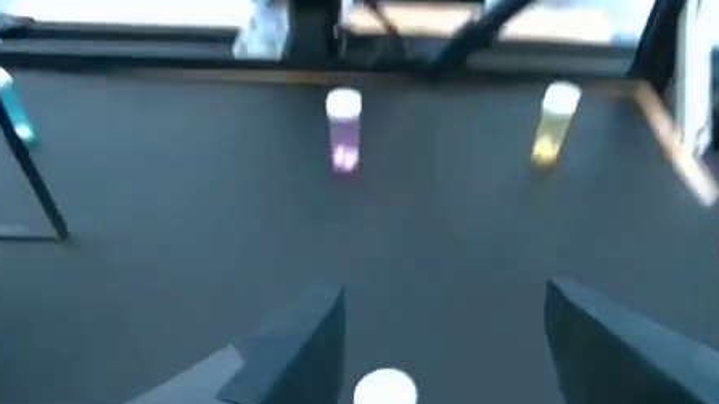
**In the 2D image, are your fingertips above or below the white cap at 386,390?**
Above.

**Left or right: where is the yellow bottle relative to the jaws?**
Right.

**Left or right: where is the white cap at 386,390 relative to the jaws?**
Left.

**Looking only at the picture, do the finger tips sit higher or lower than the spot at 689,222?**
Lower.

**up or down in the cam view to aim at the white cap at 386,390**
Down.

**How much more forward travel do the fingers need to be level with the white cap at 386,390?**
10.6 centimeters.

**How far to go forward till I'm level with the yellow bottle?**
34.8 centimeters.

